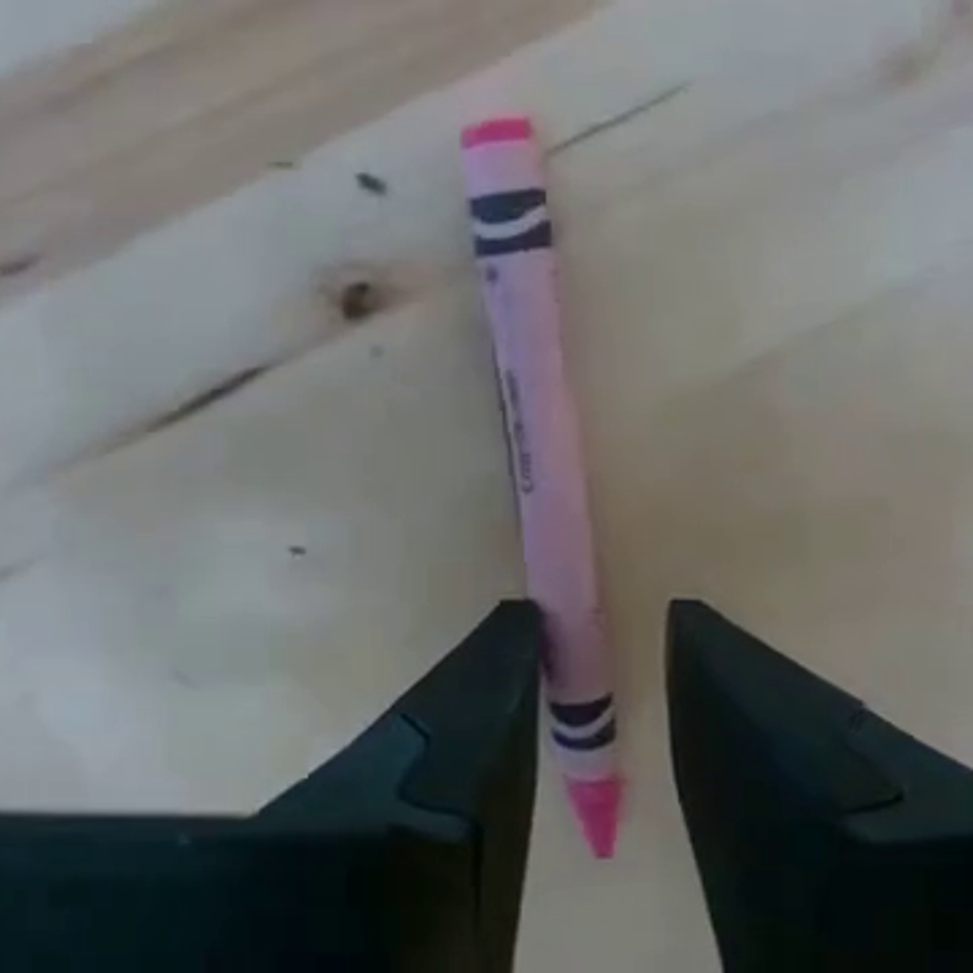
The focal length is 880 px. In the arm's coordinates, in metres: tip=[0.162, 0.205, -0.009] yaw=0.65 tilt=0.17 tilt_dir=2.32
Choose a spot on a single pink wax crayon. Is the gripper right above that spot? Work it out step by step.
Single pink wax crayon: at (544, 463)
Going straight down, the gripper lands at: (610, 646)
Gap right in the image ≈ -0.007 m
Gap up in the image ≈ 0.023 m
Image right, in the arm's axes = (cos(yaw), sin(yaw)) = (cos(0.65), sin(0.65)) = (0.796, 0.605)
Image up, in the arm's axes = (-sin(yaw), cos(yaw)) = (-0.605, 0.796)
Move = gap right * image right + gap up * image up = -0.007 * (0.796, 0.605) + 0.023 * (-0.605, 0.796) = (-0.019, 0.014) m
Target = tip + move = (0.162, 0.205) + (-0.019, 0.014) = (0.143, 0.219) m
Length of the move = sqrt((-0.019)^2 + 0.014^2) = 0.024 m
Lined up (within 0.02 m)? 0.024 >= 0.02, so no
